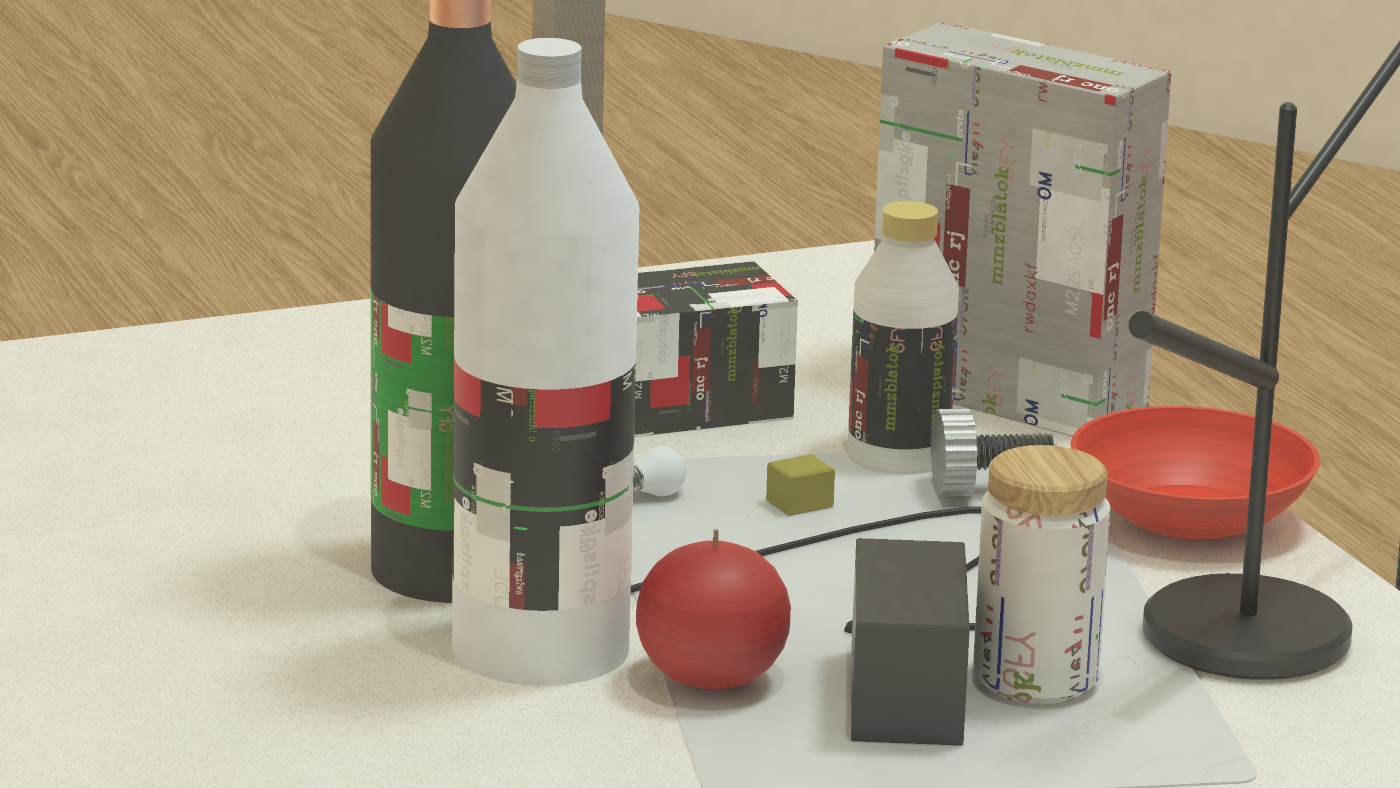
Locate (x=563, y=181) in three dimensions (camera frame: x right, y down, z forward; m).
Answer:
(-0.064, -0.100, 2.032)

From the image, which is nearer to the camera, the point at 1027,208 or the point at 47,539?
the point at 47,539

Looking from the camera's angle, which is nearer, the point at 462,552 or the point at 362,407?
the point at 462,552

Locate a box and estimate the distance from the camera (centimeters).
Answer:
(713, 348), 241.6 centimeters

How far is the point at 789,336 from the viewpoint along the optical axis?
95.69 inches

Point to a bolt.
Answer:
[968, 450]

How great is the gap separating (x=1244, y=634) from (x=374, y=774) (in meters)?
0.448

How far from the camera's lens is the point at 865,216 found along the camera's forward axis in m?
5.345

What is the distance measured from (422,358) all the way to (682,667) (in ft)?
0.691

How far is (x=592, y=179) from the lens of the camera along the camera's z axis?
2039 mm

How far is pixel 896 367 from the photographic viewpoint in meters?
2.352

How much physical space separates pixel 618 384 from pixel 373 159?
0.593ft

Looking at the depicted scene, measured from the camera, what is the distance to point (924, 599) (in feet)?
6.775

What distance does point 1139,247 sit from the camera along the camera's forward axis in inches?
95.31

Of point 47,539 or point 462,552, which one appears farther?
point 47,539

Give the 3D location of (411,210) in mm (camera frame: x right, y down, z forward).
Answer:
(-142, -90, 2131)

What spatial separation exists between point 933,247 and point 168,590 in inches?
18.06

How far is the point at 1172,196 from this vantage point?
544.9cm

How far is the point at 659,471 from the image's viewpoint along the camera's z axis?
2321mm
